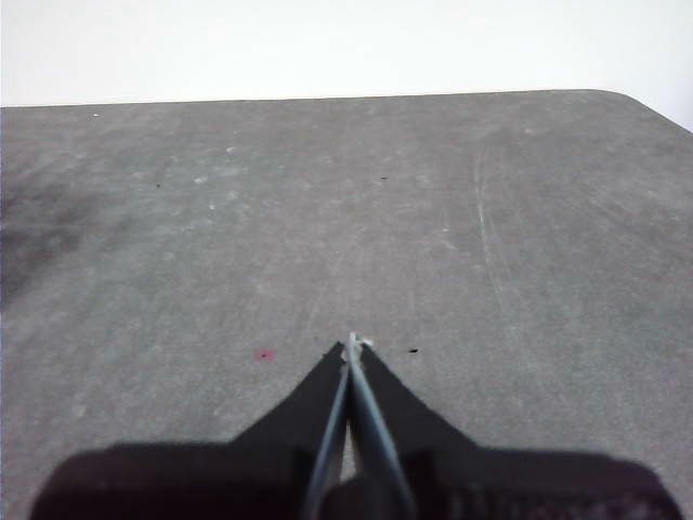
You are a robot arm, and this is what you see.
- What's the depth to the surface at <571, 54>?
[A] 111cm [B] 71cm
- [B] 71cm
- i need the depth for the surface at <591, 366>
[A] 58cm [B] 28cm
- [B] 28cm
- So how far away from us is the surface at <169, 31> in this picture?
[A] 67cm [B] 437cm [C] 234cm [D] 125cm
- [A] 67cm
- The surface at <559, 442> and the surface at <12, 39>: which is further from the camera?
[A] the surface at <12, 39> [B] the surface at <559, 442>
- [A] the surface at <12, 39>
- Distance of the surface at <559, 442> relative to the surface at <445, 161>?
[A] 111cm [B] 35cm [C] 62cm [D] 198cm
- [B] 35cm
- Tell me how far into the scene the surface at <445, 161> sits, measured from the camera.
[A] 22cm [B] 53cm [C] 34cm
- [B] 53cm
